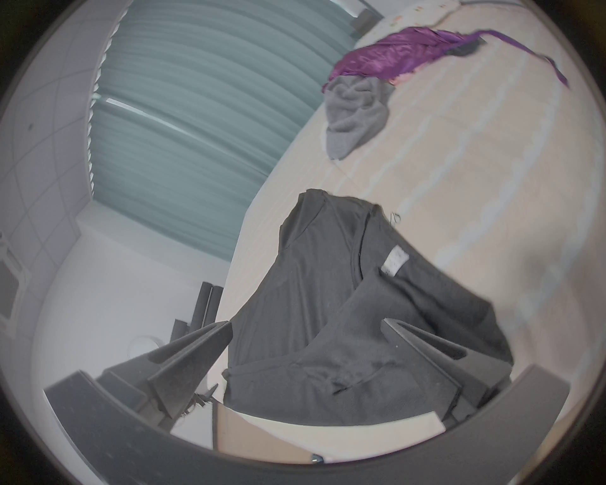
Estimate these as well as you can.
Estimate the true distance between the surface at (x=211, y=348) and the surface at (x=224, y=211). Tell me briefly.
Taking depth into account, the surface at (x=211, y=348) and the surface at (x=224, y=211) are 2.087 m apart.
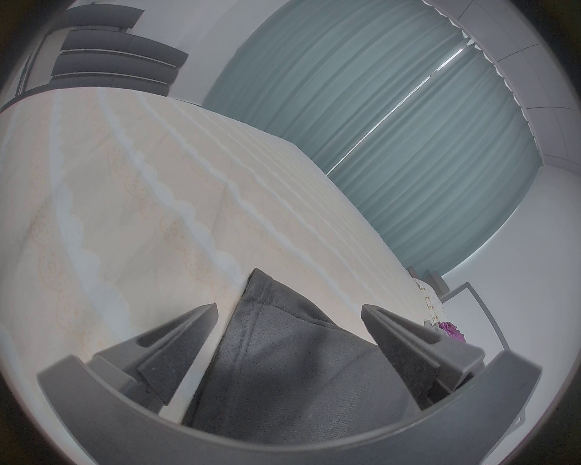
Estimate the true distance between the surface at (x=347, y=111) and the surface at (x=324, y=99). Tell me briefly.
Taking depth into account, the surface at (x=347, y=111) and the surface at (x=324, y=99) are 0.222 m apart.
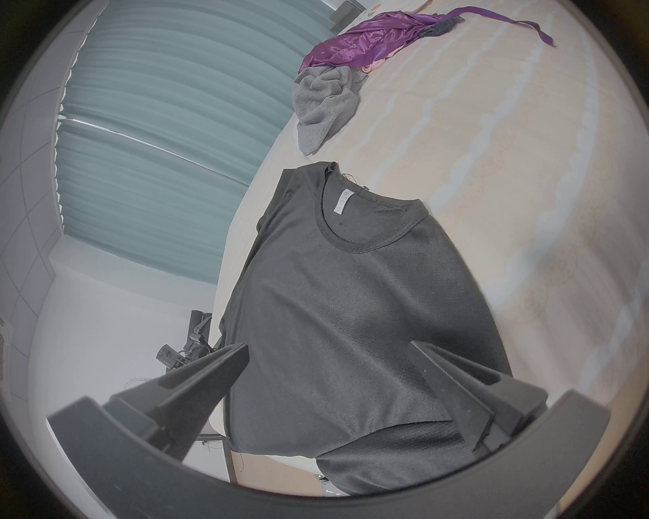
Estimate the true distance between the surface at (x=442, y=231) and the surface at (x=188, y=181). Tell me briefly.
Taking depth into account, the surface at (x=442, y=231) and the surface at (x=188, y=181) are 1.941 m apart.
